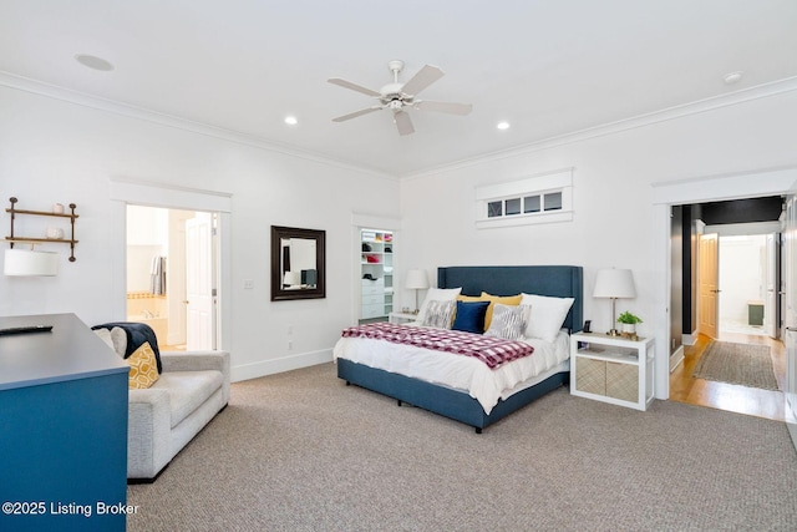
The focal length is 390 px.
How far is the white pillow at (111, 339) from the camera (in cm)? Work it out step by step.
Opposite edges: (95, 329), (124, 357)
True size ≈ 33.4 cm
Size in the image = √((124 − 95)² + (357 − 329)²) = 40 px
Distance = focal length × true size ÷ size in the image = 390 × 33.4 ÷ 40 = 325.6 cm
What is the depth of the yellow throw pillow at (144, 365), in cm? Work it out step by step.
Opposite edges: (144, 342), (144, 388)
True size ≈ 37.1 cm
Size in the image = 388 − 342 = 46 px
Distance = focal length × true size ÷ size in the image = 390 × 37.1 ÷ 46 = 314.5 cm
